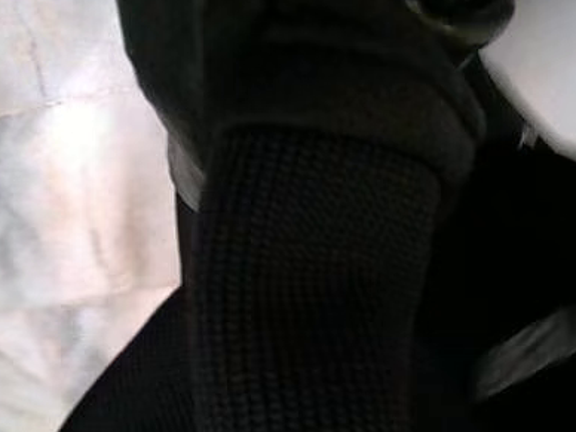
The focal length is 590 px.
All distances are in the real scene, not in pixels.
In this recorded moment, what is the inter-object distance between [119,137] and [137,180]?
0.058m

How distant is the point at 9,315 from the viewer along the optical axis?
83.1cm

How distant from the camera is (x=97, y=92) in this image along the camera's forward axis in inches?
28.32

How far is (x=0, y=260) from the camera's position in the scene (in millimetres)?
803

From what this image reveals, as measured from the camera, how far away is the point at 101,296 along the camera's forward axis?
2.663 ft

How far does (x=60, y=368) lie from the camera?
2.807ft

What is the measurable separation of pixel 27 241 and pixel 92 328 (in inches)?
6.06

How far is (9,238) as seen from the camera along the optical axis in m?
0.791

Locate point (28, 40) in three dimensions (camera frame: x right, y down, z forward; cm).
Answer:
(-30.9, -20.9, 70.4)

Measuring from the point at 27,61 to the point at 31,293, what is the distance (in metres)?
0.318

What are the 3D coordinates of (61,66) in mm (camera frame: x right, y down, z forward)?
(-273, -180, 712)

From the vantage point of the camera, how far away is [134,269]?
79.6 centimetres

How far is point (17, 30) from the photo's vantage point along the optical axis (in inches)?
27.61

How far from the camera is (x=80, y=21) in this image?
695 millimetres

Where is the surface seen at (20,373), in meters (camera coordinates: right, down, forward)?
(-0.408, 0.239, 0.863)
